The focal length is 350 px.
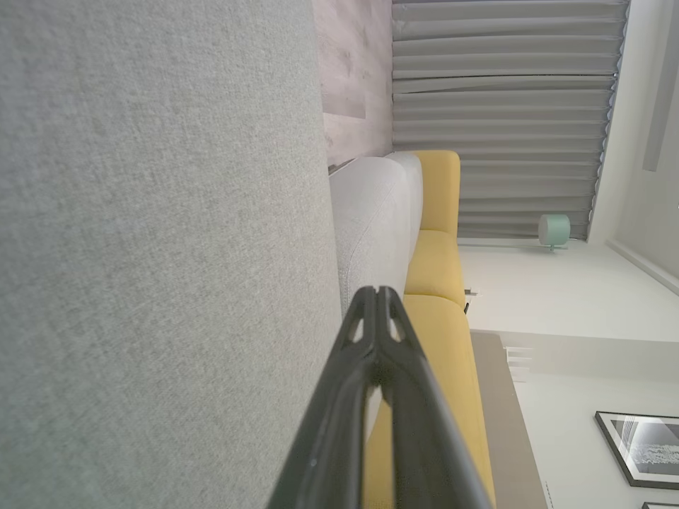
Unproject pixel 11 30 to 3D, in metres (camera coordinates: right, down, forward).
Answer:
(-0.088, -0.060, 0.097)

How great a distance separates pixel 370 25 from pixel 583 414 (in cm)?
263.7

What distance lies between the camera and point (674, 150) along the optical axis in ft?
8.035

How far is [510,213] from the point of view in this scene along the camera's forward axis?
11.329 ft

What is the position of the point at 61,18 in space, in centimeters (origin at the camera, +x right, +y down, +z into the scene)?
(-8.4, -7.2, 11.0)

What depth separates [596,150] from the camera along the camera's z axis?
3056 mm

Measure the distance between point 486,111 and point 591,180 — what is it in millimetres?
1242

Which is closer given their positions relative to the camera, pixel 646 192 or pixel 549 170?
pixel 646 192

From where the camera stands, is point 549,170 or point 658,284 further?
point 549,170

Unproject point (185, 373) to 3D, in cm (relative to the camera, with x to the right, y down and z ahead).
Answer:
(-7.0, 5.4, 16.1)

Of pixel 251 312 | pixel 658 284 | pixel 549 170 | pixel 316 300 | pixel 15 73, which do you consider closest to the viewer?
pixel 15 73

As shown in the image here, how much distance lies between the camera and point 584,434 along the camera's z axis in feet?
4.879

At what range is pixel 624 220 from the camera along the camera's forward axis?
10.040ft

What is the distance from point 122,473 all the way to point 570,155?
154.38 inches

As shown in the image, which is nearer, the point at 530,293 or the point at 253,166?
the point at 253,166

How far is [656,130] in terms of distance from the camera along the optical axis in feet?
8.862

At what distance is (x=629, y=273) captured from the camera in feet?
8.338

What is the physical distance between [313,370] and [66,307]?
0.232m

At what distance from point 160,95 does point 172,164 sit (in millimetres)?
27

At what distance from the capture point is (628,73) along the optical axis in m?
2.772

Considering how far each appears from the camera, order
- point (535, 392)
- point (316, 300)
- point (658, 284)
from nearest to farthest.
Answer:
point (316, 300), point (535, 392), point (658, 284)

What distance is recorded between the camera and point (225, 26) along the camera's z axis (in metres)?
0.191

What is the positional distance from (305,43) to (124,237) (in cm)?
25.7
